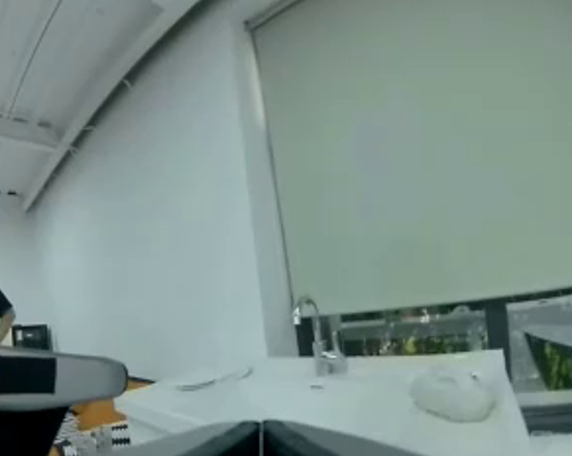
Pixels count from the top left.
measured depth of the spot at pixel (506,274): 2.7 feet
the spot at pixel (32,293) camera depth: 9.8 feet
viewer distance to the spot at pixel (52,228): 8.7 feet
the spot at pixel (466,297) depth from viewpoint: 2.8 feet
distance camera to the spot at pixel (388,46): 3.6 feet
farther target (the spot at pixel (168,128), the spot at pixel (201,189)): the spot at pixel (168,128)
